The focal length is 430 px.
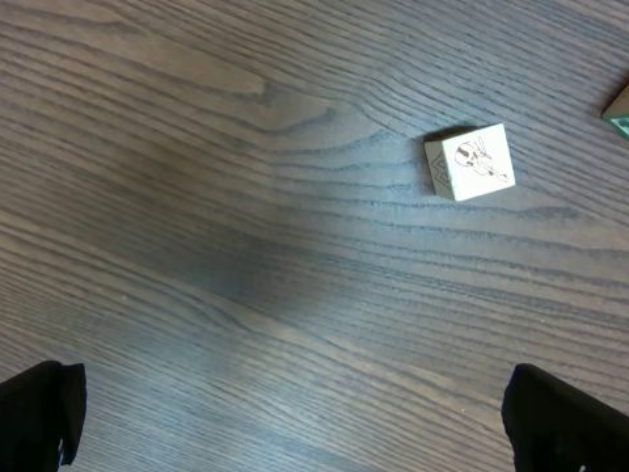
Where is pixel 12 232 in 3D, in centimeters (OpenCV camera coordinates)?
(-17.6, -0.2, 23.2)

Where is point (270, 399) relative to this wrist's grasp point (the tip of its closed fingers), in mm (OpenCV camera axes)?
(-18, 67, 166)

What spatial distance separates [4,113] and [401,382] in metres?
0.277

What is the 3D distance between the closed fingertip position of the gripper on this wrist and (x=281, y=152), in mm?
161

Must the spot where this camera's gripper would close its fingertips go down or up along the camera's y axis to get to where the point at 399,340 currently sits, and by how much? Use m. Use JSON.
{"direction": "down", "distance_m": 0.028}

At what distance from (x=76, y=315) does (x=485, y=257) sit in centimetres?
24.3

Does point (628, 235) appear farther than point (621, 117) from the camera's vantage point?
Yes

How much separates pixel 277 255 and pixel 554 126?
6.56 inches

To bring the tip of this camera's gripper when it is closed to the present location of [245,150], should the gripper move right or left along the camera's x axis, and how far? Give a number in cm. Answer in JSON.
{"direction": "left", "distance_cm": 2.9}

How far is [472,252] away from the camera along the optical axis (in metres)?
0.250

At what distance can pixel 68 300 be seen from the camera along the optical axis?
0.242 meters

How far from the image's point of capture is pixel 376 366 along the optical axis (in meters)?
0.260

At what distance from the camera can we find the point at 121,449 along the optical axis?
0.858ft

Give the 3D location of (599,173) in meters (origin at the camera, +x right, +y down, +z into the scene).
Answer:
(0.156, -0.034, 0.246)

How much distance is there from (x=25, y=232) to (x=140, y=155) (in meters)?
0.083

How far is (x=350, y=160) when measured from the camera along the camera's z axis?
237 mm

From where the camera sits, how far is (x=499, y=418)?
10.66 inches

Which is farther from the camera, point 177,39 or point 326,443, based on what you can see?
point 326,443

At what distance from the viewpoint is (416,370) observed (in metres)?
0.262

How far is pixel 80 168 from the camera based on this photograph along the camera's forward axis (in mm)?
228

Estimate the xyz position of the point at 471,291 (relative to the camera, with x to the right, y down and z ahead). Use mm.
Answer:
(90, 32, 255)

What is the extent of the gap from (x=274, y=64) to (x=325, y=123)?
0.135 ft

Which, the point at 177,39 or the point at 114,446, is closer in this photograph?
the point at 177,39

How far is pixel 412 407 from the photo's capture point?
26.6cm

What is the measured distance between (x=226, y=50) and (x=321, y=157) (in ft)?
0.251
